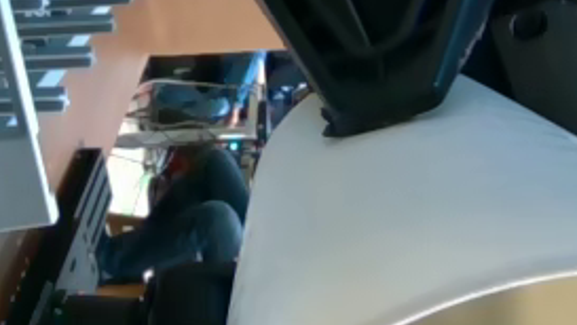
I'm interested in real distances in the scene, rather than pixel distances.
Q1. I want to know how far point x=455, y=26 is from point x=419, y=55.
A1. About 0.006 m.

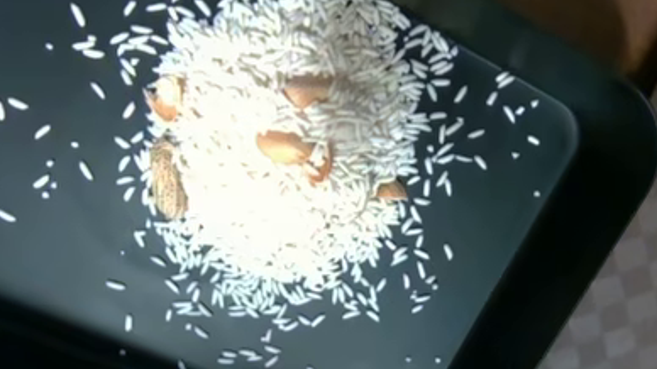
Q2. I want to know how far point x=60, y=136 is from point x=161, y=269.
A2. About 0.057 m.

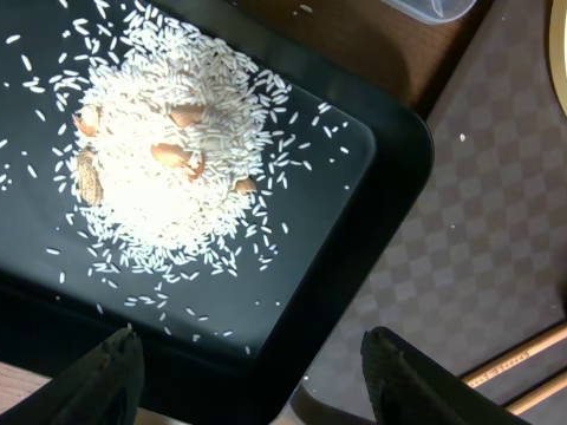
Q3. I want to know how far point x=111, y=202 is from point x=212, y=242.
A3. About 0.056 m.

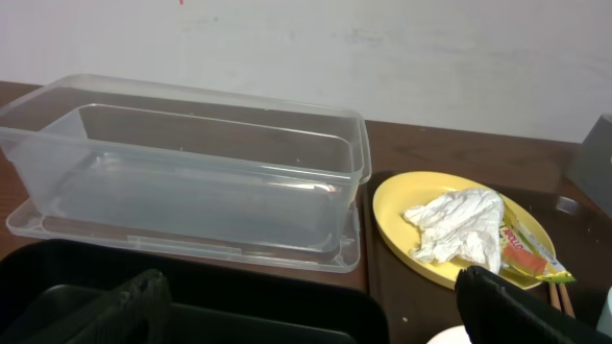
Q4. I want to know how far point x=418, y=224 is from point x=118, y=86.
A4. About 0.361 m.

